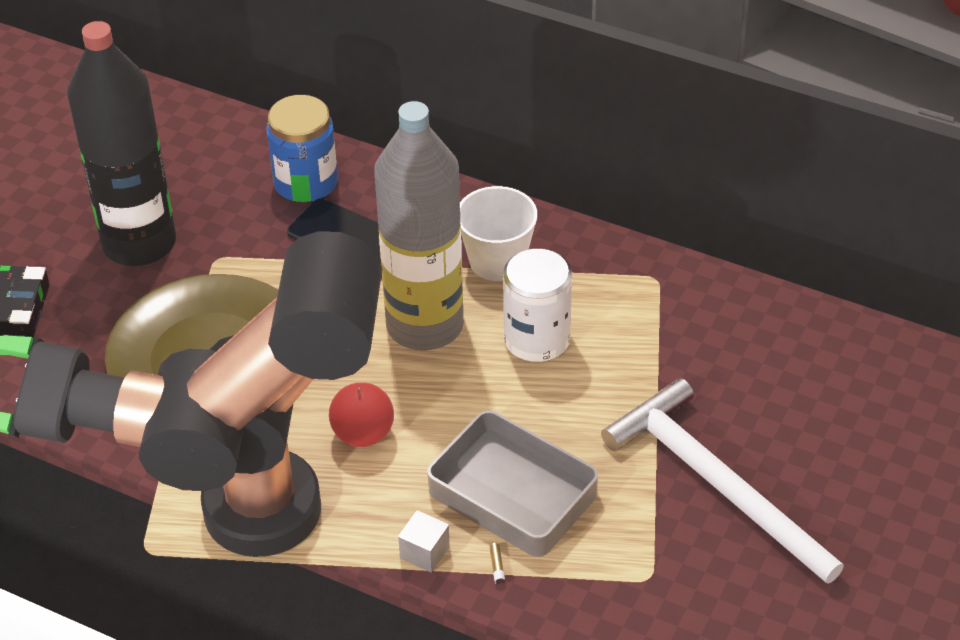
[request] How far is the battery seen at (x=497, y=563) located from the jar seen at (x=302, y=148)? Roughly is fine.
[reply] 58 cm
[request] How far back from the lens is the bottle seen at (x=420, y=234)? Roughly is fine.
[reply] 201 cm
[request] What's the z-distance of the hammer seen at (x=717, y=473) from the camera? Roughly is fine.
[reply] 198 cm
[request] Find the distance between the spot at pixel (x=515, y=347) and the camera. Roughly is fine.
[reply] 212 cm
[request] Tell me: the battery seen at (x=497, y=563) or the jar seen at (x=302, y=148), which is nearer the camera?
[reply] The battery
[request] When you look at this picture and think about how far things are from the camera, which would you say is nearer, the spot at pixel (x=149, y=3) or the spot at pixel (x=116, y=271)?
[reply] The spot at pixel (x=116, y=271)
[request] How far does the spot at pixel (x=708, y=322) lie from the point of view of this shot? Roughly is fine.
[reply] 216 cm
